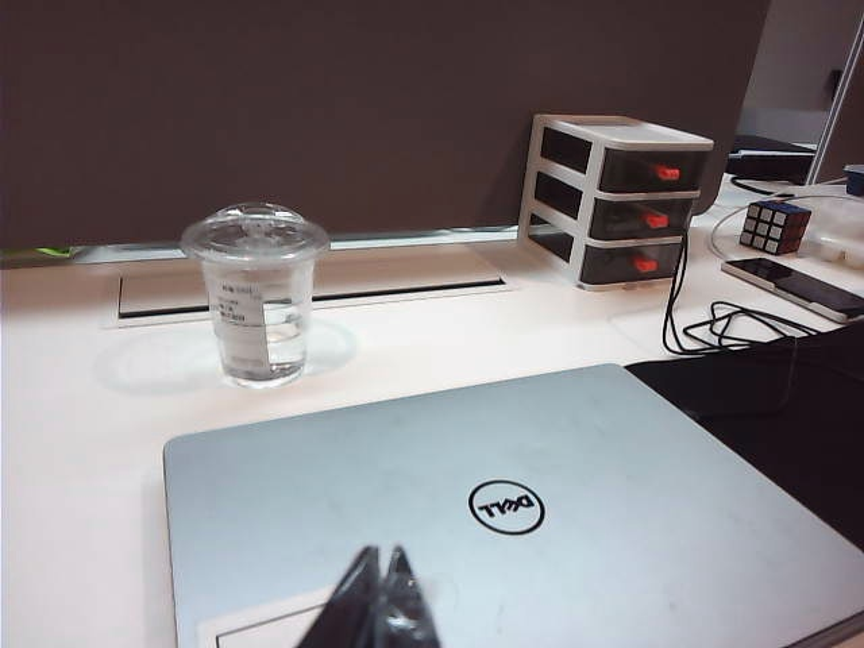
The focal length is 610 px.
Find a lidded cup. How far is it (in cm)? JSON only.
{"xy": [257, 297], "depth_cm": 40.1}
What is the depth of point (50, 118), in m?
0.542
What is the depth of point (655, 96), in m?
0.767
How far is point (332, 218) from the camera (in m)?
0.685
